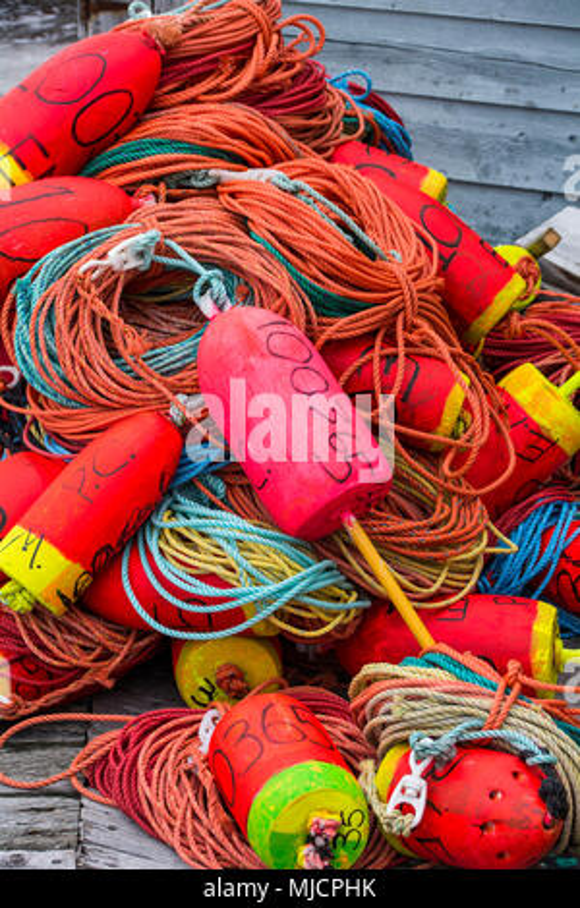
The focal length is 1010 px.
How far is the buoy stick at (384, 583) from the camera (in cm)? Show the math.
Edges: (345, 516), (431, 649)
Real span ≈ 35.3 cm
Apparent span = √((431 - 345)² + (649 - 516)²) = 158 px
Depth = focal length × real span / apparent span = 1010 × 35.3 / 158 = 225.7 cm
